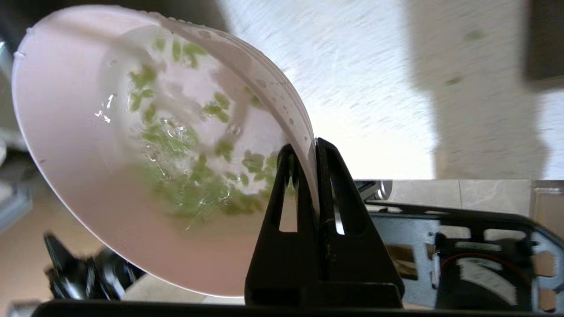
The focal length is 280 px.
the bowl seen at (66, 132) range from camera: 15.9 cm.
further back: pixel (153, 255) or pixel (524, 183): Pixel (524, 183).
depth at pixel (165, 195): 19.5 cm.
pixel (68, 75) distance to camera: 14.3 cm.
